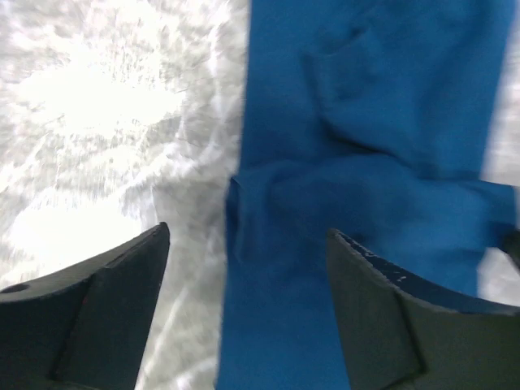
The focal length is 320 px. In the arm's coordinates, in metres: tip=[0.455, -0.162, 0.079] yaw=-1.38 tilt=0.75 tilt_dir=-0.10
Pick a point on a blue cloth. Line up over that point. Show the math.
Blue cloth: at (370, 93)
Where the gripper would land: (227, 210)
Offset right in the picture: about 0.087 m
Offset up in the picture: about 0.074 m
Picture right, in the arm's axes = (cos(yaw), sin(yaw)) = (cos(-1.38), sin(-1.38)) = (0.190, -0.982)
Picture up, in the arm's axes = (-sin(yaw), cos(yaw)) = (0.982, 0.190)
Move = offset right * picture right + offset up * picture up = 0.087 * (0.190, -0.982) + 0.074 * (0.982, 0.190) = (0.089, -0.071) m
Goal = tip + move = (0.455, -0.162) + (0.089, -0.071) = (0.544, -0.233) m
Distance to move = sqrt(0.089^2 + (-0.071)^2) = 0.114 m
Lined up to begin with (within 0.02 m)? 0.114 >= 0.02, so no
